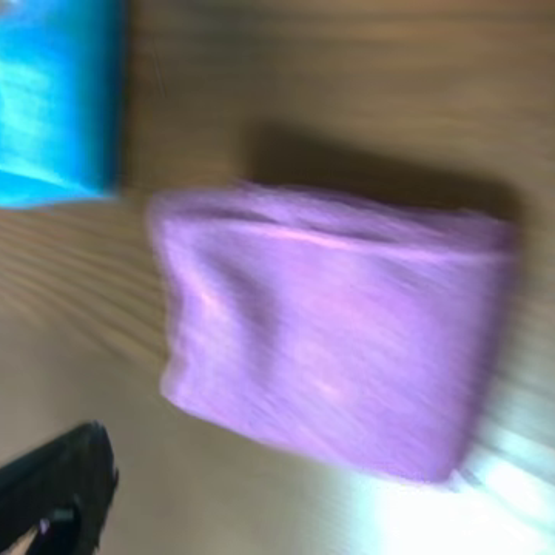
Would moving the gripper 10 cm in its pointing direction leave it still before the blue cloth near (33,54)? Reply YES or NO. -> YES
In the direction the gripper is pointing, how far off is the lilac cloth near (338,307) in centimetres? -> 10.2 cm
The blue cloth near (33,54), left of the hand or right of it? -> left
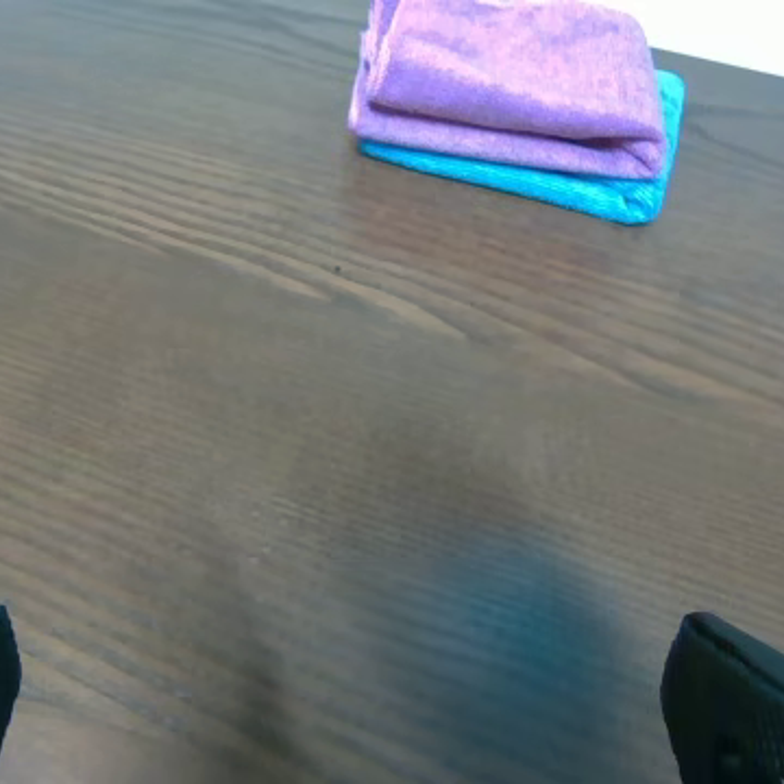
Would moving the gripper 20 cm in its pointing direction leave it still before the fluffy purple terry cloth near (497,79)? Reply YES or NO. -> YES
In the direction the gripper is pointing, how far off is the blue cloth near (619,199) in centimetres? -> 28.7 cm
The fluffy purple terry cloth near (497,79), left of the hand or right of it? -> right
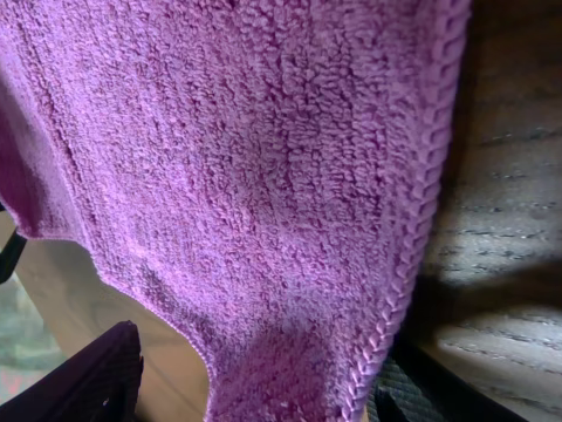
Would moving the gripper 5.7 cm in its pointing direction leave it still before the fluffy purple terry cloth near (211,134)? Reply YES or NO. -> NO
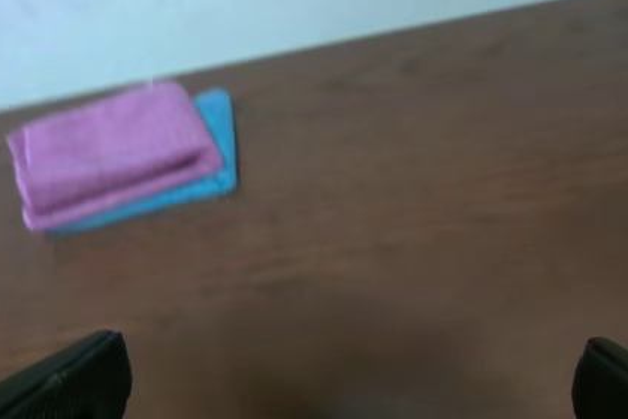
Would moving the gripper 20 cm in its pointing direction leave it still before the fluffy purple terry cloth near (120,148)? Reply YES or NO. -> YES
